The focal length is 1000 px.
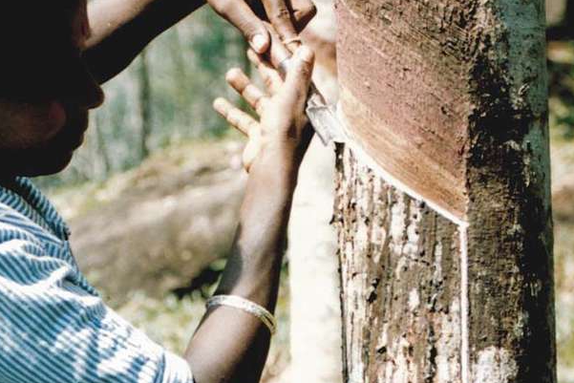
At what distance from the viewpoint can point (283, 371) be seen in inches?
227

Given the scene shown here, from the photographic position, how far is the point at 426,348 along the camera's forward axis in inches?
61.2

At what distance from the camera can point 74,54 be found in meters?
1.45

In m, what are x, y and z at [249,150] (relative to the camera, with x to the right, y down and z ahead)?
(-0.06, -0.07, 1.60)

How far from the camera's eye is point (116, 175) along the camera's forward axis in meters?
12.4

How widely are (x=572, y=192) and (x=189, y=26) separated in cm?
2175

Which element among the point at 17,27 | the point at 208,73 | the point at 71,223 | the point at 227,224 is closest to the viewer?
the point at 17,27

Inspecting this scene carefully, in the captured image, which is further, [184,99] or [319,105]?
[184,99]

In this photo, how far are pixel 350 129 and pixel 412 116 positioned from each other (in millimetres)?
140

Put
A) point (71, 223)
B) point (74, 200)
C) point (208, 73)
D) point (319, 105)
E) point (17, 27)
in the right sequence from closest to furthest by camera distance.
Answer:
1. point (17, 27)
2. point (319, 105)
3. point (71, 223)
4. point (74, 200)
5. point (208, 73)

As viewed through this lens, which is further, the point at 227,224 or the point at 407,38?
the point at 227,224

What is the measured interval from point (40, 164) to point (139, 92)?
54.3 feet

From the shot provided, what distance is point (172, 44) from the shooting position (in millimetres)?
26549

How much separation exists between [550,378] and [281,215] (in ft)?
1.69

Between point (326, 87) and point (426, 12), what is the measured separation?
1320mm

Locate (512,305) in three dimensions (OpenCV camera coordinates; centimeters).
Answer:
(34, 17, 153)

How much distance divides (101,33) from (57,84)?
639 mm

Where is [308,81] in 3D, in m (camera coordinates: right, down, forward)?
(0.03, -0.18, 1.62)

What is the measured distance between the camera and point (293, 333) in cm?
308

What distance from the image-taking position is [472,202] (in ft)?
4.99

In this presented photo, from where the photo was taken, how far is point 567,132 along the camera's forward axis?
28.0 feet

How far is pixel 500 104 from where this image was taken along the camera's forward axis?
1510 millimetres

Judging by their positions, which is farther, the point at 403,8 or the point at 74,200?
the point at 74,200
